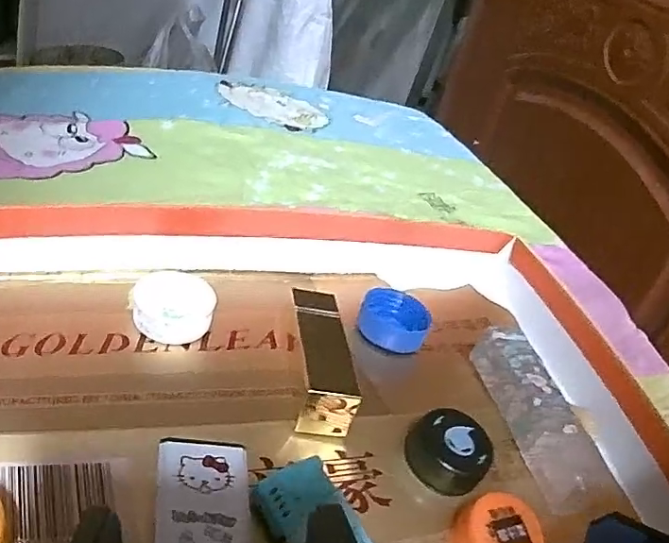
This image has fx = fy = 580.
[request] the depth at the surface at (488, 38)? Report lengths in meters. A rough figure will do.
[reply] Around 0.96 m
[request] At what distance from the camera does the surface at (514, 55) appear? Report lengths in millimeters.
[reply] Around 892 mm
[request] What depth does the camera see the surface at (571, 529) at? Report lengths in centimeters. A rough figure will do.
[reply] Around 19 cm
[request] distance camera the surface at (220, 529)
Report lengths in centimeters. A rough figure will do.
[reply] Around 13 cm
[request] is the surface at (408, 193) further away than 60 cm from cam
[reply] Nope
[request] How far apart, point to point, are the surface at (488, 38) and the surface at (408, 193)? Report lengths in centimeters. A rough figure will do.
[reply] Around 72 cm
